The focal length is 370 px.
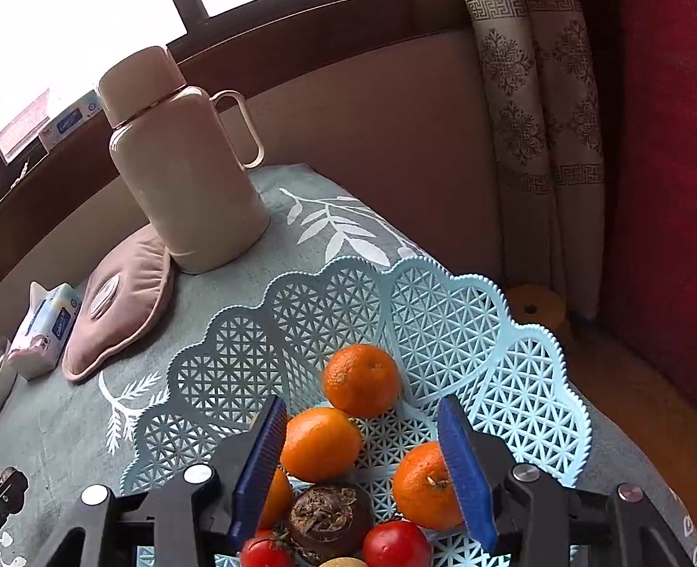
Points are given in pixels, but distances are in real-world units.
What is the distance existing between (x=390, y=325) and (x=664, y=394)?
3.194 feet

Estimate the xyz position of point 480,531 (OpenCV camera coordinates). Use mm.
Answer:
(30, 55, 64)

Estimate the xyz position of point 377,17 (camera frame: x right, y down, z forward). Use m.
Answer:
(0.049, -0.504, 0.555)

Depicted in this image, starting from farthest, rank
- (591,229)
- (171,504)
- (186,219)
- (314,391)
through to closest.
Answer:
(591,229), (186,219), (314,391), (171,504)

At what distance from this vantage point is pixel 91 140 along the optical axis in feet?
1.487

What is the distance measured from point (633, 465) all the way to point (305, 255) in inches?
11.34

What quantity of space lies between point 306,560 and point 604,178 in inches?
36.46

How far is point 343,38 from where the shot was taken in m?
0.557

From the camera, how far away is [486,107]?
0.747 m

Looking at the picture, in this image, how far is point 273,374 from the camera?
217mm

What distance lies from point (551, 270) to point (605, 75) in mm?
525

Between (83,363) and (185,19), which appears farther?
(185,19)

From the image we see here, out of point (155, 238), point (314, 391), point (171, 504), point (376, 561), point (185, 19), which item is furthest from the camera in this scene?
point (185, 19)

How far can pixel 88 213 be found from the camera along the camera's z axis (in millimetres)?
506

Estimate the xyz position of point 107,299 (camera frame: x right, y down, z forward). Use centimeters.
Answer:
(-25.9, 1.2, 33.1)

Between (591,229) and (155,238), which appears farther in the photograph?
(591,229)

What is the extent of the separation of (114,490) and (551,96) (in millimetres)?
893

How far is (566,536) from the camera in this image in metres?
0.048

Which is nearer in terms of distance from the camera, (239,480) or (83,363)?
(239,480)

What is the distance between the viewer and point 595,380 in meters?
0.793

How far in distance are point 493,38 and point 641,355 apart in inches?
34.93

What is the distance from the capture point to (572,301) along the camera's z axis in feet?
2.891

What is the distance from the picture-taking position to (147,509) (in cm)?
6.3
